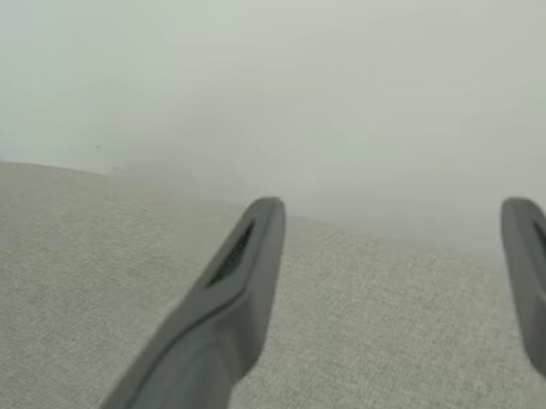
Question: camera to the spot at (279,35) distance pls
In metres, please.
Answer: 0.573 m

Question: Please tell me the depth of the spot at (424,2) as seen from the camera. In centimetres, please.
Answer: 46.9 cm

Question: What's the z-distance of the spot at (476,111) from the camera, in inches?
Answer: 19.0 in

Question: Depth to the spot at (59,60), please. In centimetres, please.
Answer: 79.2 cm

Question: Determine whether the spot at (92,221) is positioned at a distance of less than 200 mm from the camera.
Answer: no

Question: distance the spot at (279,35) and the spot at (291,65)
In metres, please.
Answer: 0.033 m

